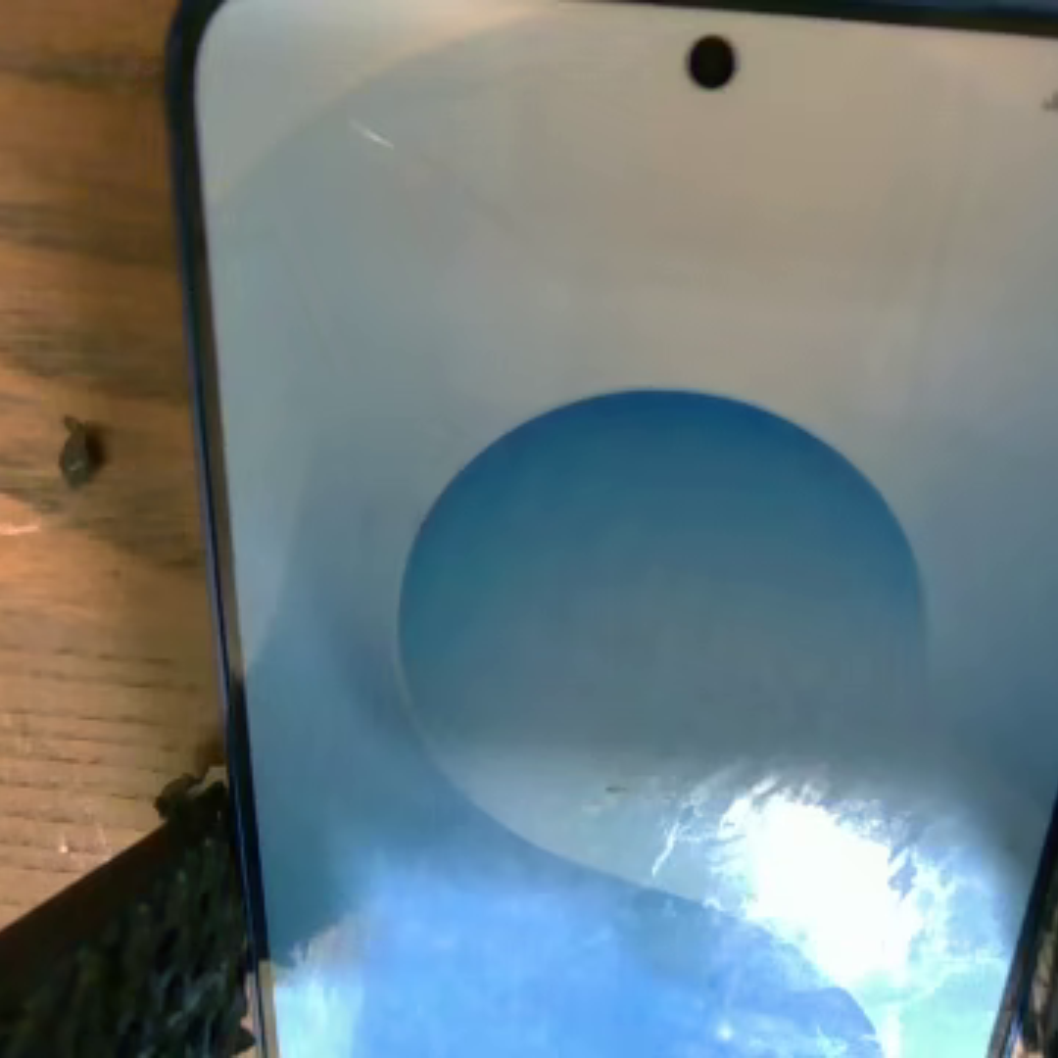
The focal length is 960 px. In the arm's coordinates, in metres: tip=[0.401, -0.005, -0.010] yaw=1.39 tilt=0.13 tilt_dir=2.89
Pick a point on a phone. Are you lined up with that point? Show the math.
Phone: at (706, 292)
Spot straight below the gripper: (649, 868)
Offset right in the image ≈ 0.004 m
Offset up in the image ≈ 0.057 m
Image right, in the arm's axes = (cos(yaw), sin(yaw)) = (cos(1.39), sin(1.39)) = (0.180, 0.984)
Image up, in the arm's axes = (-sin(yaw), cos(yaw)) = (-0.984, 0.180)
Move = offset right * image right + offset up * image up = 0.004 * (0.180, 0.984) + 0.057 * (-0.984, 0.180) = (-0.055, 0.014) m
Target = tip + move = (0.401, -0.005) + (-0.055, 0.014) = (0.346, 0.009) m
Distance to move = sqrt((-0.055)^2 + 0.014^2) = 0.057 m
Lined up (within 0.02 m)? 0.057 >= 0.02, so no
